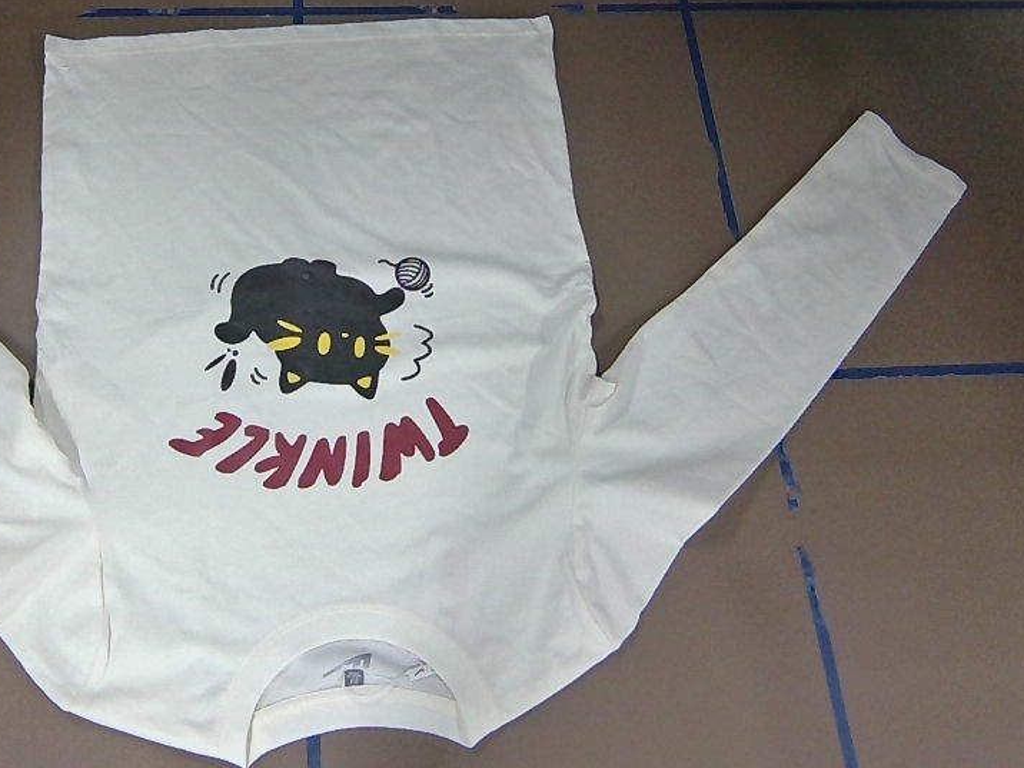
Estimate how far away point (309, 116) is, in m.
0.942
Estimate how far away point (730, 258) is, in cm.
89.7
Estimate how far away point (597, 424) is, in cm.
81.6
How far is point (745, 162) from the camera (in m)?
0.956
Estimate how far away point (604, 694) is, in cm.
74.8
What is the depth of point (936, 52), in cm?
101.5
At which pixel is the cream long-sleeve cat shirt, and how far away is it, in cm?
(328, 451), 81.1 cm
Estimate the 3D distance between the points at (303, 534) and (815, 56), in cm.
69.8
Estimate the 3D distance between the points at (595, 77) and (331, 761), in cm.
65.7
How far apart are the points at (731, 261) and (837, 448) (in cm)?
18.3
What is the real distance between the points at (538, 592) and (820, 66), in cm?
60.8
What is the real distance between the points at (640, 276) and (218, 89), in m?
0.435
